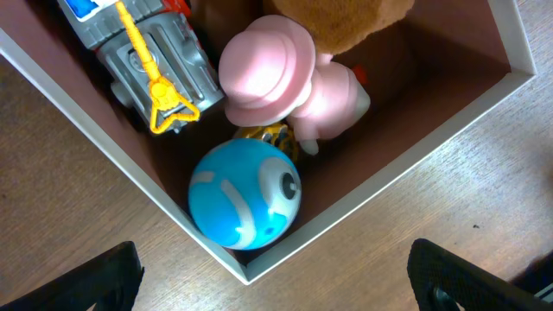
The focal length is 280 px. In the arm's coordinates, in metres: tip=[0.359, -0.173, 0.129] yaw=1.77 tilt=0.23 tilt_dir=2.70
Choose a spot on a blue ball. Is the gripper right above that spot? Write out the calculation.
Blue ball: pixel (244, 193)
Going straight down, the gripper lands at: (264, 206)
Offset right in the image ~ -0.008 m
Offset up in the image ~ 0.006 m
Image right, in the arm's axes = (cos(yaw), sin(yaw)) = (cos(1.77), sin(1.77)) = (-0.198, 0.980)
Image up, in the arm's axes = (-sin(yaw), cos(yaw)) = (-0.980, -0.198)
Move = offset right * image right + offset up * image up = -0.008 * (-0.198, 0.980) + 0.006 * (-0.980, -0.198) = (-0.004, -0.009) m
Target = tip + move = (0.359, -0.173) + (-0.004, -0.009) = (0.355, -0.182) m
Distance to move = sqrt((-0.004)**2 + (-0.009)**2) = 0.010 m
Lined up (within 0.02 m)? 0.010 < 0.02, so yes
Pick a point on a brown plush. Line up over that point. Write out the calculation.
Brown plush: pixel (340, 21)
Going straight down, the gripper lands at: (264, 206)
Offset right in the image ~ 0.044 m
Offset up in the image ~ 0.087 m
Image right, in the arm's axes = (cos(yaw), sin(yaw)) = (cos(1.77), sin(1.77)) = (-0.198, 0.980)
Image up, in the arm's axes = (-sin(yaw), cos(yaw)) = (-0.980, -0.198)
Move = offset right * image right + offset up * image up = 0.044 * (-0.198, 0.980) + 0.087 * (-0.980, -0.198) = (-0.094, 0.026) m
Target = tip + move = (0.359, -0.173) + (-0.094, 0.026) = (0.265, -0.147) m
Distance to move = sqrt((-0.094)**2 + 0.026**2) = 0.098 m
Lined up already (within 0.02 m)? 0.098 >= 0.02, so no
